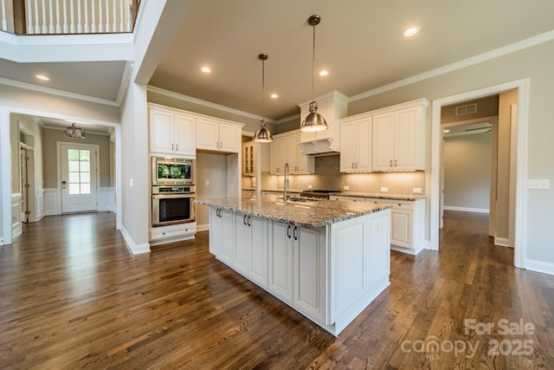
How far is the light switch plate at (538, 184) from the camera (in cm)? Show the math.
Opposite edges: (527, 184), (549, 184)
True size ≈ 29.8 cm
Apparent size = 549 − 527 = 22 px
Focal length ≈ 210 px
Depth = focal length × true size / apparent size = 210 × 29.8 / 22 = 284.5 cm
